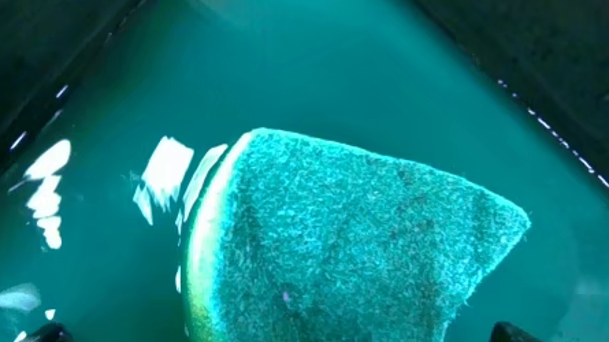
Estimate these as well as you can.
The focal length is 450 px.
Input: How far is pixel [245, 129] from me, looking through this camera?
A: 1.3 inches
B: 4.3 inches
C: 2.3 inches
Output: B
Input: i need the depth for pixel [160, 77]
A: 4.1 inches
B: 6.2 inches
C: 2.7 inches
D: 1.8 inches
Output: A
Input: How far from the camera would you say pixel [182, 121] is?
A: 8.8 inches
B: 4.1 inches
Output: B
